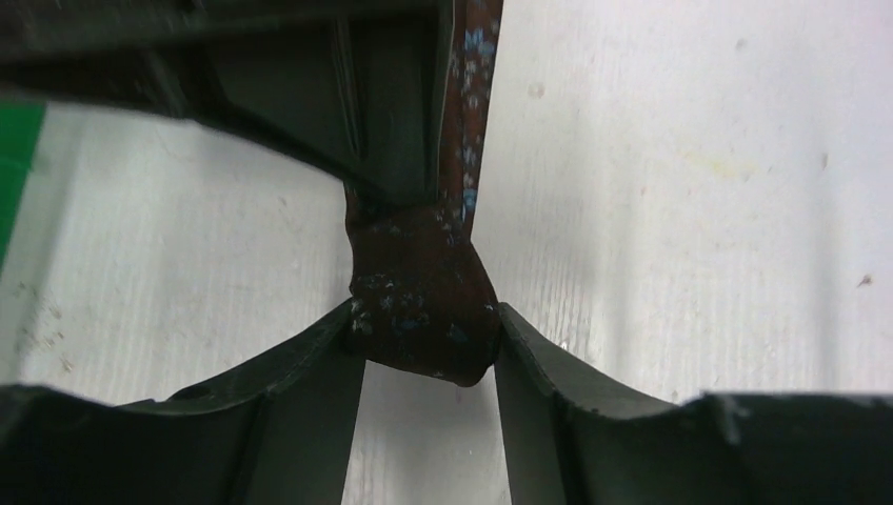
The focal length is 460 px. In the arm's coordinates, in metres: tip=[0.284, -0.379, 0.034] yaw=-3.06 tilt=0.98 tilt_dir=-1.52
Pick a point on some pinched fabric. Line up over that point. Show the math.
Pinched fabric: pixel (422, 315)
Spot straight below the gripper: (428, 309)
Gap right in the image: about -0.001 m
Gap up in the image: about -0.002 m
Image right, in the arm's axes = (cos(yaw), sin(yaw)) = (cos(-3.06), sin(-3.06)) = (-0.997, -0.082)
Image up, in the arm's axes = (-sin(yaw), cos(yaw)) = (0.082, -0.997)
Move = gap right * image right + gap up * image up = -0.001 * (-0.997, -0.082) + (-0.002) * (0.082, -0.997) = (0.001, 0.002) m
Goal = tip + move = (0.284, -0.379) + (0.001, 0.002) = (0.285, -0.377) m
Distance to move = sqrt(0.001^2 + 0.002^2) = 0.002 m
Already lined up (within 0.02 m)? 0.002 < 0.02, so yes
